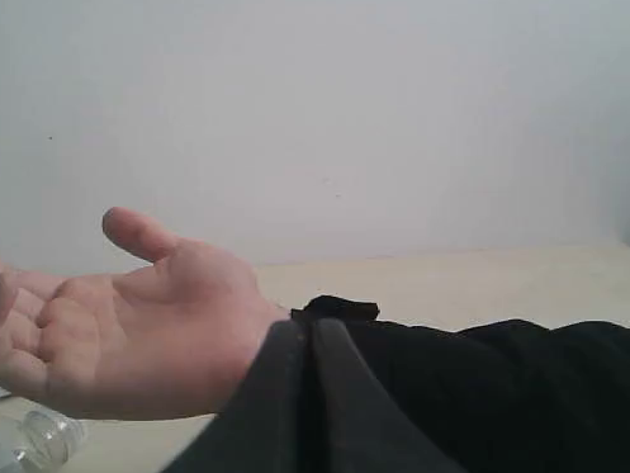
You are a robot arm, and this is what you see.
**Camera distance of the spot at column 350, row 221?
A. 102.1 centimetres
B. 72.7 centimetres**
B.

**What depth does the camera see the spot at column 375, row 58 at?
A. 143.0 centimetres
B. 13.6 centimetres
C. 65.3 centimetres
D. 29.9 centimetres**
C.

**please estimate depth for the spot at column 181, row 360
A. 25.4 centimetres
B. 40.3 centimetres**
A.

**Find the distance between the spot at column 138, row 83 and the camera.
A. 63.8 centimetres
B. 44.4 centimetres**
A.

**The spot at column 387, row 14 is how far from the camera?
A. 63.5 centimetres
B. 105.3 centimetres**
A.

